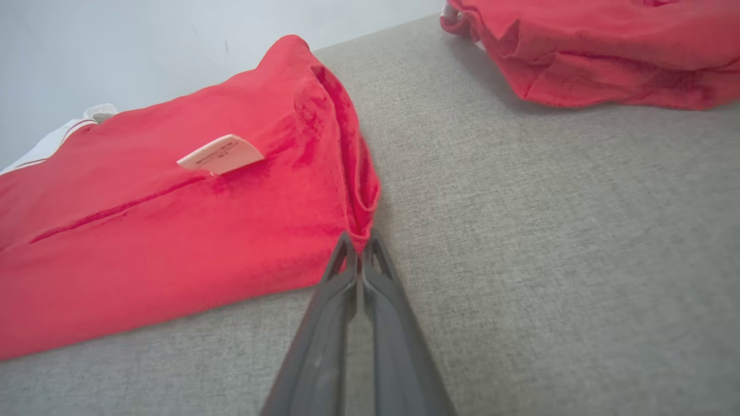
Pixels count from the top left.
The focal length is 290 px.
- How far away does the point at [424, 25] sit from the point where this was shot in m?
= 0.273
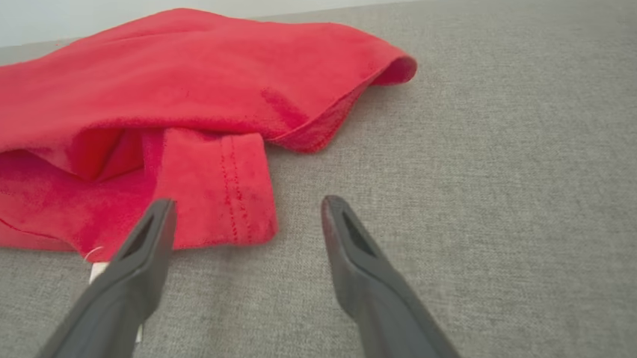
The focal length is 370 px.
- How far away does the point at [382, 61] sit from the point where this was shot in m?
= 0.216
